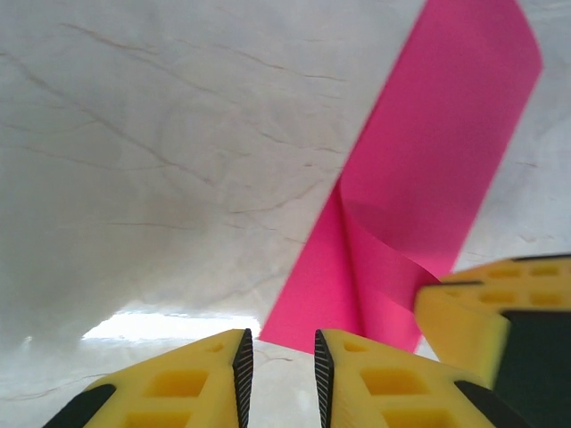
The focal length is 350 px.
I want to know how far pixel [123, 415] is from the camera. (in centimetres) About 5.6 cm.
What is the distance between the camera and pixel [360, 66]? (in centimetres) About 13.4 cm.
Need the farther of pixel [451, 242] and pixel [45, 135] from the camera. Pixel [451, 242].
From where this photo was taken, how far away is pixel [223, 185]? (in centimetres) About 11.6 cm.
How far is pixel [45, 135] to pixel [451, 242]? (in centimetres) About 18.6 cm.
Pixel [379, 193] is less than 10 cm from camera, true? No.
